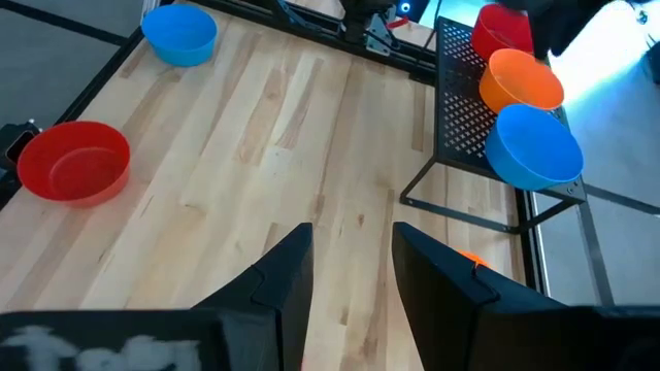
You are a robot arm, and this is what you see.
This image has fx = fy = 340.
Query: When the red mini bowl at (74, 159) is dragged toward the photo's centre, which side of it trails, right or left?
Result: left
Query: For someone standing behind the camera and looking the same way, is the blue mini bowl at (534, 158) to their right or left?
Result: right
